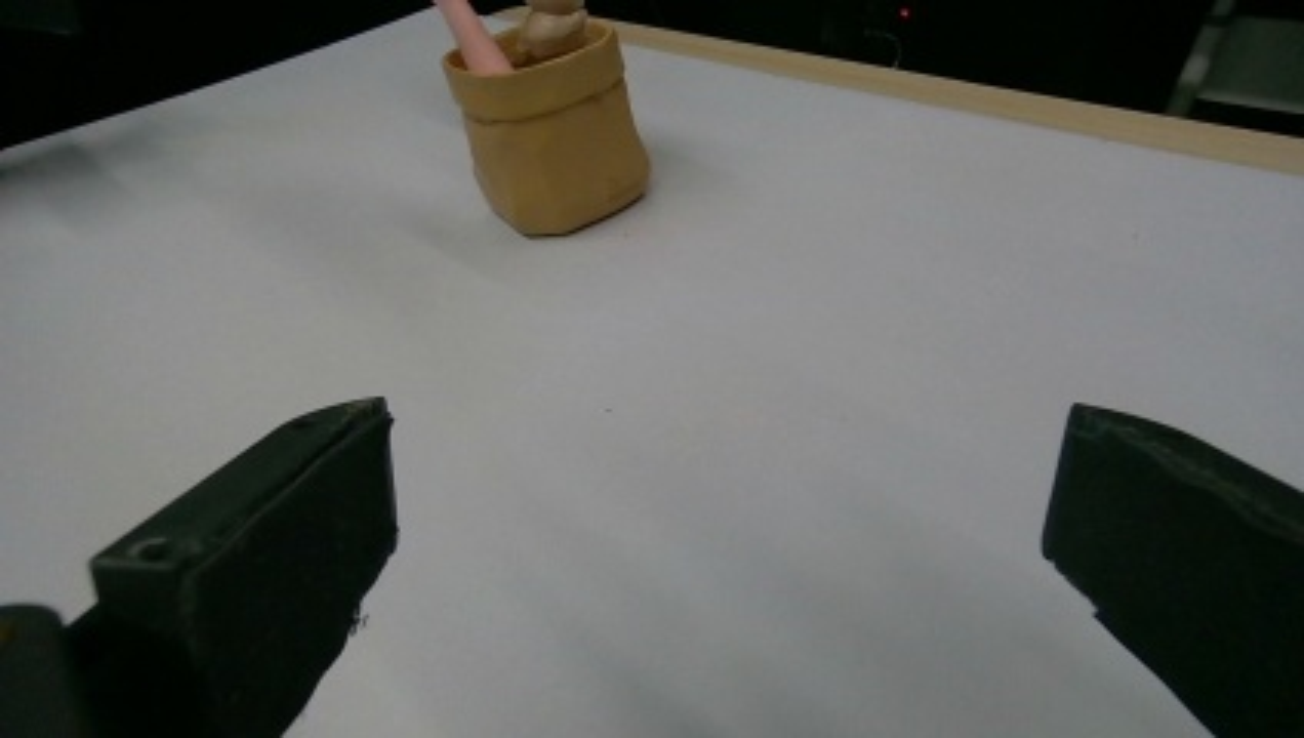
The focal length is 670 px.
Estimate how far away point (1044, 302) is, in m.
0.246
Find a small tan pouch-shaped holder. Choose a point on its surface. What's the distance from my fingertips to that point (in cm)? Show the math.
Where the fingertips would meet: pixel (703, 407), depth: about 11.2 cm
Small tan pouch-shaped holder: pixel (558, 155), depth: about 29.0 cm
Ahead = object depth - fingertip depth = 29.0 - 11.2 = 17.8 cm
Right of the fingertips: about -4.9 cm
Down from the fingertips: about -9.9 cm
Distance = sqrt(ahead^2 + right^2 + down^2) = sqrt(17.8^2 + (-4.9)^2 + (-9.9)^2) = 20.9 cm
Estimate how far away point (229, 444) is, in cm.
23.9
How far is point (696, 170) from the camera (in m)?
0.350
